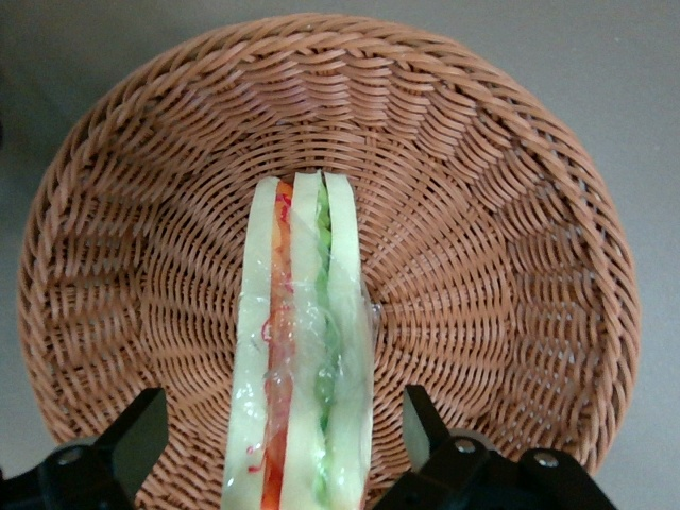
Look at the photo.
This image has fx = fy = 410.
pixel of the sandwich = x=303, y=351
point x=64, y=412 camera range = 21.5cm.
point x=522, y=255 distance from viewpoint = 21.2cm.
